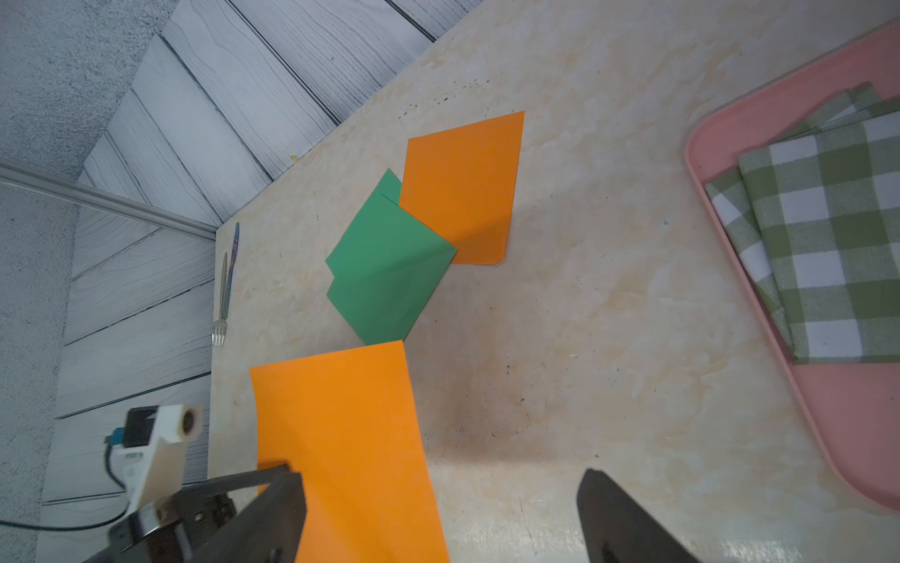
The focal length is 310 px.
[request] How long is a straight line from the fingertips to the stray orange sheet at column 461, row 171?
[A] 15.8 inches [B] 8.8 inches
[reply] [A]
